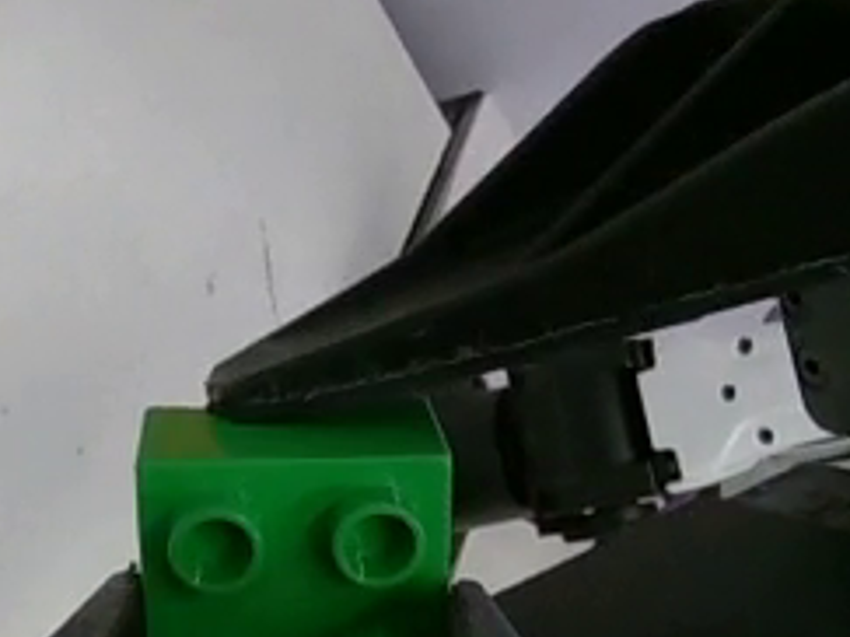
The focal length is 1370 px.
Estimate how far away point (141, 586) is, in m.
0.139
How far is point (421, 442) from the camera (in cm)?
14.2
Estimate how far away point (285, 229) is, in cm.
63.2
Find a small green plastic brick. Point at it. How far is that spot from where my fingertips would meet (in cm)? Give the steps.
Where the fingertips would meet: pixel (297, 602), depth ≈ 14.9 cm
Small green plastic brick: pixel (292, 537), depth ≈ 13.8 cm
Forward = object depth - fingertip depth = 13.8 - 14.9 = -1.1 cm
Right of the fingertips ≈ 0.0 cm
Down from the fingertips ≈ -0.8 cm
Total distance = √(forward² + right² + down²) = √((-1.1)² + 0.0² + (-0.8)²) = 1.4 cm
